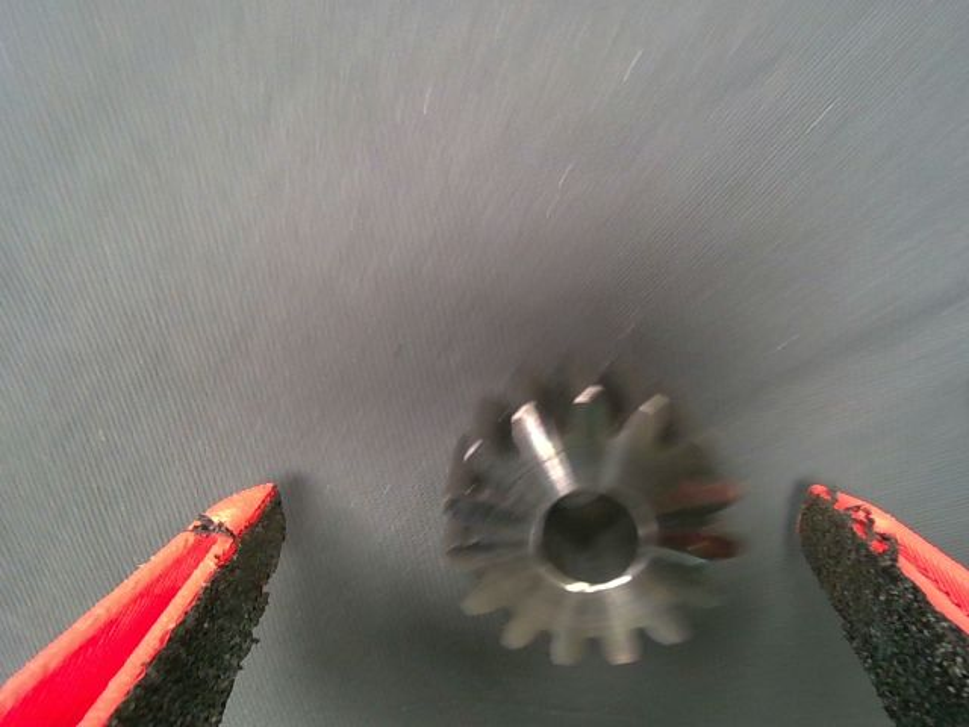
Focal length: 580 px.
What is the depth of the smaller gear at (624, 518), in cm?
7.9
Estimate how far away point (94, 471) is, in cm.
10.7
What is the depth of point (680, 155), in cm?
9.1
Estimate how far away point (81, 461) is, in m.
0.106
